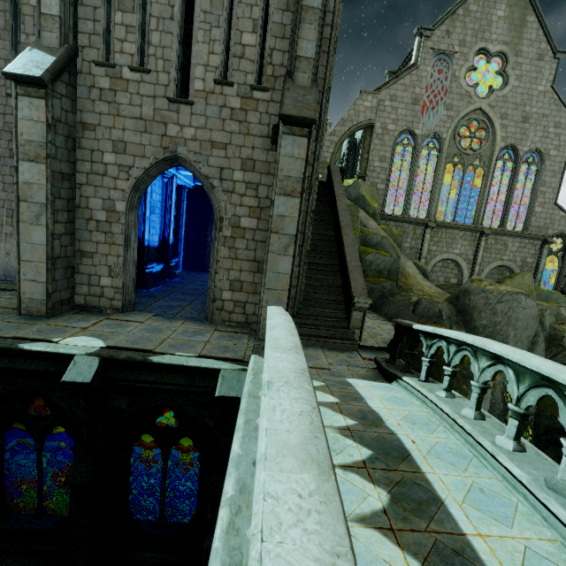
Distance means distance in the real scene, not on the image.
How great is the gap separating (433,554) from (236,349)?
5526 mm

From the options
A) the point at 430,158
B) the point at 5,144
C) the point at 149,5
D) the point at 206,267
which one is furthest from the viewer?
the point at 430,158

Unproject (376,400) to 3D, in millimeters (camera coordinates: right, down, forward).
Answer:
(1694, 2127, 5137)

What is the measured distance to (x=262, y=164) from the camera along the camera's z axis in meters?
8.48

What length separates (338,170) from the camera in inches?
595

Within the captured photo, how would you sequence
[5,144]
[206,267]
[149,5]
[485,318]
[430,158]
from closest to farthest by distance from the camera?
[149,5] < [485,318] < [5,144] < [206,267] < [430,158]

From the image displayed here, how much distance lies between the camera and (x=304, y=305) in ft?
30.6

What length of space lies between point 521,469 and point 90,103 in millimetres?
11938

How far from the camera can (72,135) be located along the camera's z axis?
8.01 meters

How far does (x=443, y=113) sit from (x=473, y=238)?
10.6m

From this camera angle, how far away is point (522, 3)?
22.0 metres

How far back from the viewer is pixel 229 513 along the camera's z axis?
2.27 metres

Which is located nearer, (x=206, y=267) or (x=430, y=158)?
(x=206, y=267)

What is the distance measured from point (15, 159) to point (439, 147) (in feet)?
88.5

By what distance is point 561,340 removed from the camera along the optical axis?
10.7 metres

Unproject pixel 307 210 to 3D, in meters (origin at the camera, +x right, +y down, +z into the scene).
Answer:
(0.73, -2.18, 8.45)

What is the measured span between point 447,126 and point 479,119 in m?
2.72

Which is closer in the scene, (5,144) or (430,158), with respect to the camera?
(5,144)

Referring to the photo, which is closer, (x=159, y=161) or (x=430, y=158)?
(x=159, y=161)

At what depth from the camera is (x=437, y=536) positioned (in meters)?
2.60

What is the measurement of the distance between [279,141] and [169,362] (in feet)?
20.0

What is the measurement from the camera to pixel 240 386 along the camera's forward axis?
20.4ft

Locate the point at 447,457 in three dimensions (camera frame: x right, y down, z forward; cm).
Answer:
(216, 229, 370)
